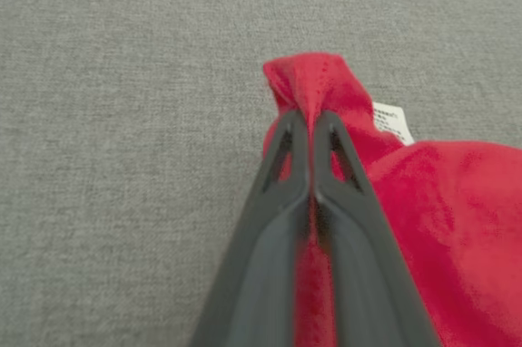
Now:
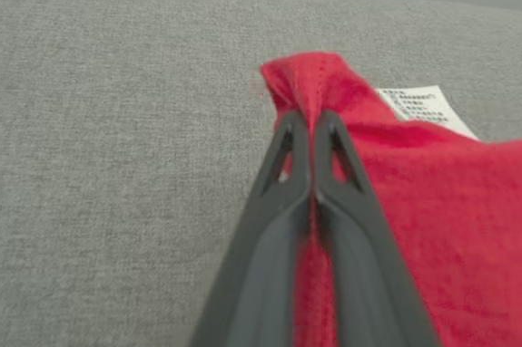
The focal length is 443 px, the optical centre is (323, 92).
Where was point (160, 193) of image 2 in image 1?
[145, 148]
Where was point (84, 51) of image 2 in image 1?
[66, 0]
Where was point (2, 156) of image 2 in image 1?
out of view
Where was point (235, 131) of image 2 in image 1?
[228, 84]
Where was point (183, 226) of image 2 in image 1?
[170, 183]
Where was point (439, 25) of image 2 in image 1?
out of view
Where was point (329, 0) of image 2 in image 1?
out of view
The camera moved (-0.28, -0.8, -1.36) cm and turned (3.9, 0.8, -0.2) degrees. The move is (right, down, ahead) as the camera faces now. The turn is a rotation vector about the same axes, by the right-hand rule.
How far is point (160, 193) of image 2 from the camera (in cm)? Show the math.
Match in image 1: (145, 148)
Lens distortion: small
Corrected for the turn = (145, 148) rotated by (-3.9, -0.8, 0.2) degrees = (136, 179)
Shift in x = 136 − 160 = -24 px
Pixels from centre = 136 − 323 = -187 px
Depth = (focal length × move right − pixels from centre × move ahead) / shift = (443 × (-0.28) − (-187) × (-1.36)) / (-24) = (-124.04 − 254.32) / (-24) = -378.36 / (-24) = 15.8 cm
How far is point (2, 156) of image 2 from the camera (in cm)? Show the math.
Match in image 1: out of view, so can't triangulate
Depth ≈ 15.0 cm
